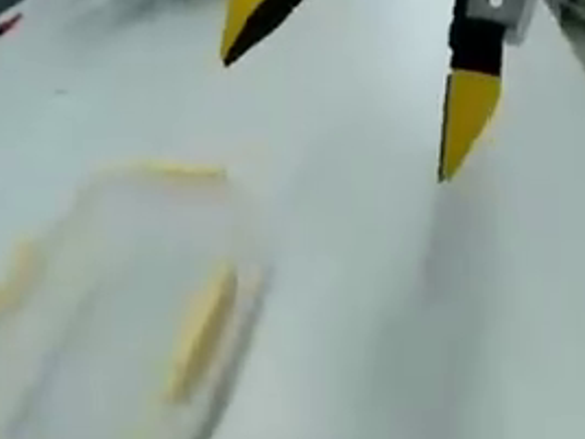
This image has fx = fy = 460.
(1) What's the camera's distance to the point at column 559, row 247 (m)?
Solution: about 0.284 meters
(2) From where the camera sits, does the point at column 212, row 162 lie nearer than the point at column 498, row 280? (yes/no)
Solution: no
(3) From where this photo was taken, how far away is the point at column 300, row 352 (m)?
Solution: about 0.244 meters
